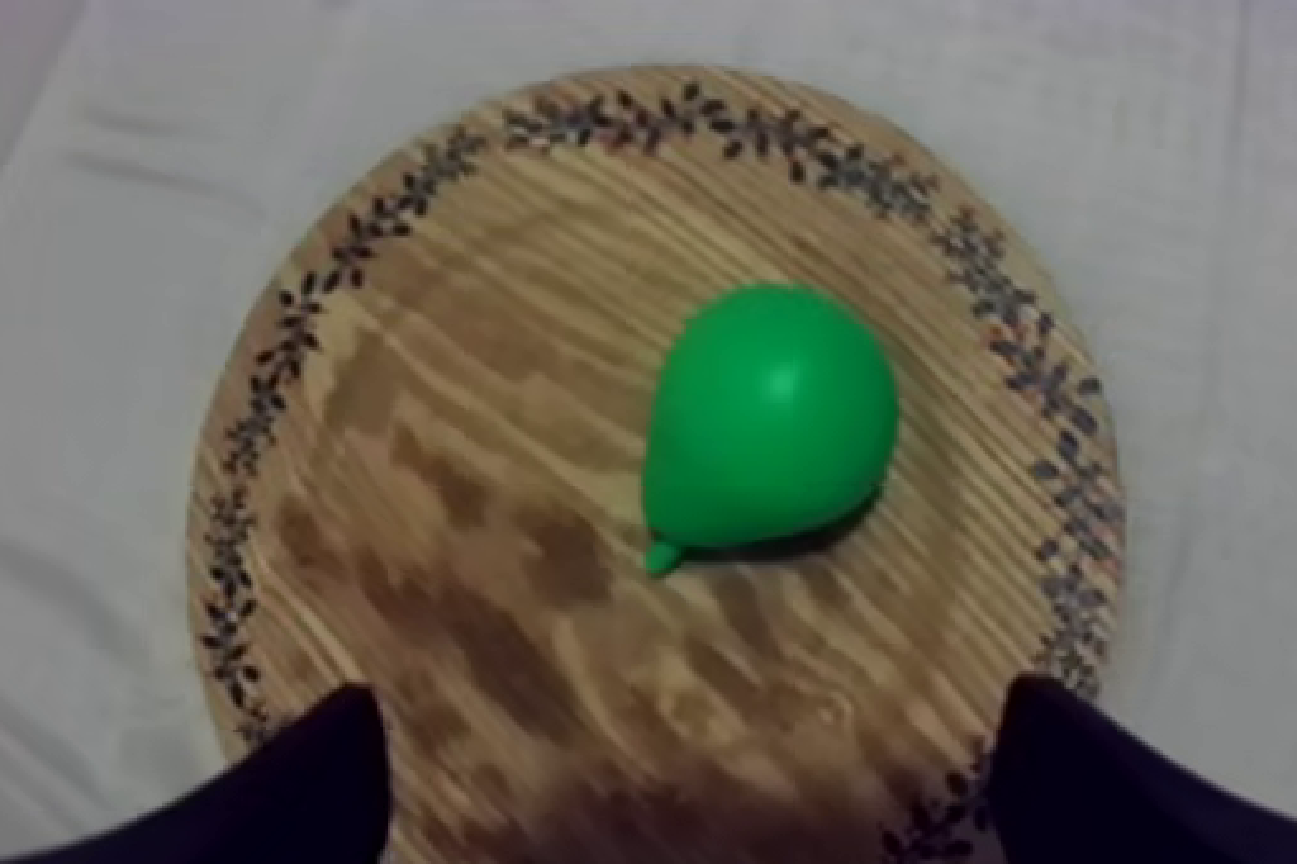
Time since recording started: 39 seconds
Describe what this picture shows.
A green balloon-shaped object sits on a round wooden board with a leafy border, with two dark gripper fingers at the bottom edge of the view.
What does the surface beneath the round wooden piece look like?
Pale, greyish-white cloth
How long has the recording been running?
The recording has been running for 39 seconds.
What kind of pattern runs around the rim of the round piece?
A ring of dark leafy sprigs runs around the rim.
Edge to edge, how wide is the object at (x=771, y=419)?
7.0 centimeters
